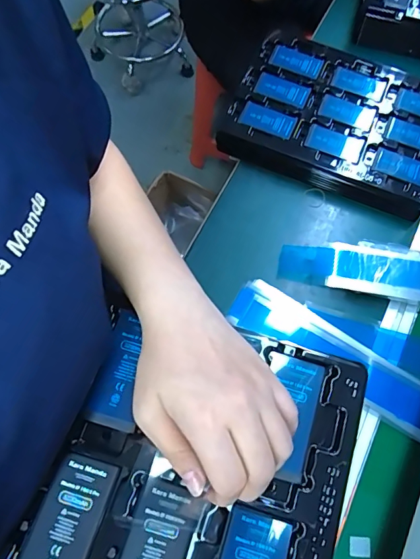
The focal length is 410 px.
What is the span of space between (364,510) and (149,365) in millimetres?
423

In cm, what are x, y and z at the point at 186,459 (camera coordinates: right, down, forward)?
(-1.3, 11.3, 26.8)

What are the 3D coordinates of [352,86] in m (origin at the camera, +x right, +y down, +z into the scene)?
(0.232, -0.311, 0.631)

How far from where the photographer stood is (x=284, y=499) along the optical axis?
29.6 cm

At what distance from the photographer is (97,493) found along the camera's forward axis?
0.31m

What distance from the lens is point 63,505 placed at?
1.001 feet

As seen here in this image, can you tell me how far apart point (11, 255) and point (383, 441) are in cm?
49.8

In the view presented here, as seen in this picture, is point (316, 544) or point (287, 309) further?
point (287, 309)

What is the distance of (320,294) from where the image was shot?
22.96 inches

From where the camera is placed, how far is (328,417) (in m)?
0.31

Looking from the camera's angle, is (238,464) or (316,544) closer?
(238,464)

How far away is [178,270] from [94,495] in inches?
6.54

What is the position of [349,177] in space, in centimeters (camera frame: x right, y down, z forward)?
(20.5, -15.0, 57.7)

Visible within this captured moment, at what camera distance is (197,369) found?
0.27 m

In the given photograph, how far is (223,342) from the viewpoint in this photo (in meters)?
0.29

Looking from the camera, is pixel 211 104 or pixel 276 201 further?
pixel 211 104

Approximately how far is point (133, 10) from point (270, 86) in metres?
1.09

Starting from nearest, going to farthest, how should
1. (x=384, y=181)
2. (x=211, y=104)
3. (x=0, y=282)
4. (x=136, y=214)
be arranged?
(x=0, y=282) → (x=136, y=214) → (x=384, y=181) → (x=211, y=104)

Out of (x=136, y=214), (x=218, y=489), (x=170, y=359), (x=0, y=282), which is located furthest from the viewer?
(x=136, y=214)

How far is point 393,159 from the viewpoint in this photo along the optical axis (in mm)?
584

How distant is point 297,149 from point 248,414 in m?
0.45

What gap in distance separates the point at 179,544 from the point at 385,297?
0.41 meters

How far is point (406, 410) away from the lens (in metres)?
0.51
